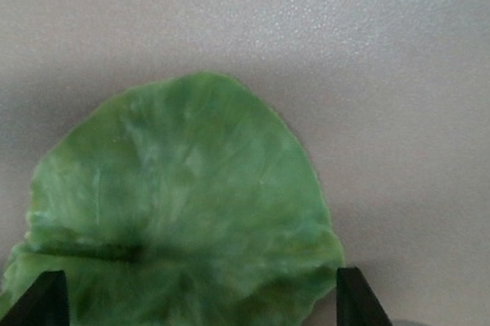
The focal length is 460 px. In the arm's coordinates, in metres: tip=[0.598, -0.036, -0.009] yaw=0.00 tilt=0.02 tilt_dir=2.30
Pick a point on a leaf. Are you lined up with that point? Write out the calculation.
Leaf: at (179, 213)
Spot straight below the gripper: (203, 275)
Error right in the image ≈ -0.007 m
Error up in the image ≈ 0.026 m
Image right, in the arm's axes = (cos(yaw), sin(yaw)) = (cos(0.00), sin(0.00)) = (1.000, 0.000)
Image up, in the arm's axes = (-sin(yaw), cos(yaw)) = (0.000, 1.000)
Move = error right × image right + error up × image up = -0.007 × (1.000, 0.000) + 0.026 × (0.000, 1.000) = (-0.007, 0.026) m
New position = tip + move = (0.598, -0.036) + (-0.007, 0.026) = (0.591, -0.010) m
Distance to move = √((-0.007)² + 0.026²) = 0.027 m
Lined up (within 0.02 m)? 0.027 ≥ 0.02, so no
